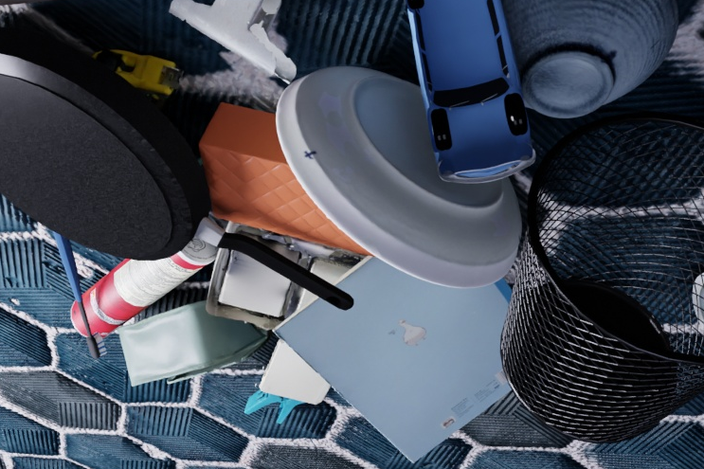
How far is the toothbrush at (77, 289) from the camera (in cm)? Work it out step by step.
Opposite edges: (57, 232), (99, 357)
Actual size across the line of sight ≈ 12.5 cm
Size in pixels = √((99 - 57)² + (357 - 232)²) = 132 px
Focal length ≈ 870 px
Depth = focal length · actual size / size in pixels = 870 · 12.5 / 132 = 82.4 cm
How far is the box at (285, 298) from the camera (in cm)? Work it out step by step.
Opposite edges: (298, 252), (262, 391)
Actual size across the line of sight ≈ 12.7 cm
Size in pixels = √((298 - 262)² + (391 - 252)²) = 144 px
Depth = focal length · actual size / size in pixels = 870 · 12.7 / 144 = 76.7 cm
